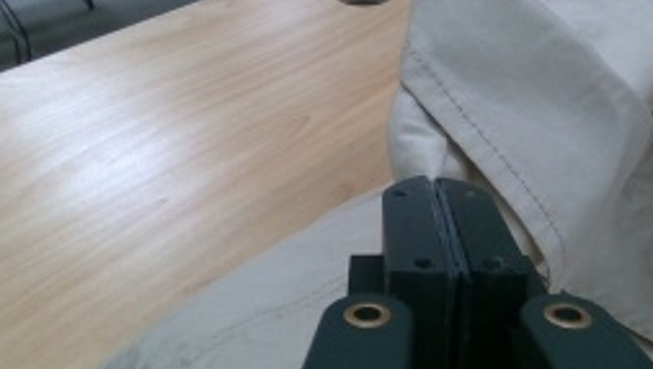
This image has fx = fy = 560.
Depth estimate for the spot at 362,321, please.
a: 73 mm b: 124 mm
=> a
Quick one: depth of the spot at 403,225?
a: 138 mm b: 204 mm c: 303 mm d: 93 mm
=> d
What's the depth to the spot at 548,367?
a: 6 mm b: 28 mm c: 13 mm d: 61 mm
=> d
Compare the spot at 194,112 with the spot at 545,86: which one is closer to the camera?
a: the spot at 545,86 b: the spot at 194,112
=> a
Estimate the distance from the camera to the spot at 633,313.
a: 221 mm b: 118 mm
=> a
